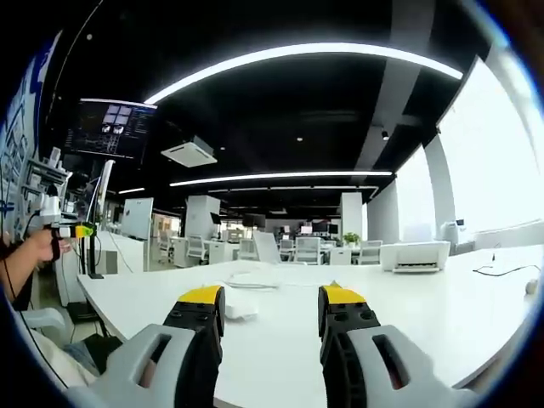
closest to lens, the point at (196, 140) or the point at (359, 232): the point at (196, 140)
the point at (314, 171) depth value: 4.18 meters
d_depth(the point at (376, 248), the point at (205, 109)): 0.40 meters
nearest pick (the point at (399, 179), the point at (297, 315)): the point at (297, 315)
